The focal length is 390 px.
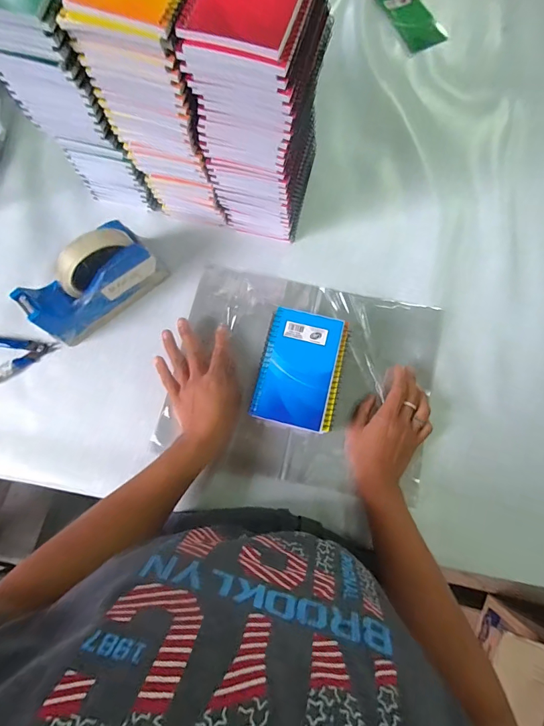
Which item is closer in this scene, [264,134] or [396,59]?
[264,134]

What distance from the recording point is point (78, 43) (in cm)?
30.5

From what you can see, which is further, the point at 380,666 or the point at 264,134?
the point at 264,134

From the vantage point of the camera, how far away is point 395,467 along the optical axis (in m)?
0.443

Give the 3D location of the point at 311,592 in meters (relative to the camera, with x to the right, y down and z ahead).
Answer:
(0.028, 0.154, 0.276)

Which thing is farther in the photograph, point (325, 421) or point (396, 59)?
point (396, 59)

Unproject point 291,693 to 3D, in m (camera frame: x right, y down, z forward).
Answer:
(0.011, 0.165, 0.210)

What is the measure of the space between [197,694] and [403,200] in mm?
563

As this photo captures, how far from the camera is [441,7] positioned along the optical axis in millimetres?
608

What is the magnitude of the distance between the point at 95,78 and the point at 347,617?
1.548 ft

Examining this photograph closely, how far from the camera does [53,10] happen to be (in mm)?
288

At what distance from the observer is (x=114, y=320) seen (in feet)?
1.726

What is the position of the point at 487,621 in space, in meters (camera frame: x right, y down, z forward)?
(0.519, 0.614, 0.957)

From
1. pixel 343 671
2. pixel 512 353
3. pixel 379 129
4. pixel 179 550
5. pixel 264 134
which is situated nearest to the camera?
pixel 343 671

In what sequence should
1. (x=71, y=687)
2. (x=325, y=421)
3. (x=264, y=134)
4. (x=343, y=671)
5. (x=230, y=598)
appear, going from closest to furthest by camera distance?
(x=71, y=687)
(x=343, y=671)
(x=230, y=598)
(x=264, y=134)
(x=325, y=421)

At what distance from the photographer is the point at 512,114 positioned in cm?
57.3

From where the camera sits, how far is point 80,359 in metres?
0.521

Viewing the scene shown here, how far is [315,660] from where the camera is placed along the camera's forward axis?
0.750 feet

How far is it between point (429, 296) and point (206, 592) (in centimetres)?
42.6

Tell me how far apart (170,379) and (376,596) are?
321 mm

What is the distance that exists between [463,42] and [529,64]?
0.115 meters

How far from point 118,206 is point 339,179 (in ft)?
1.068

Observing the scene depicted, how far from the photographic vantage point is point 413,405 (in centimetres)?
45.2
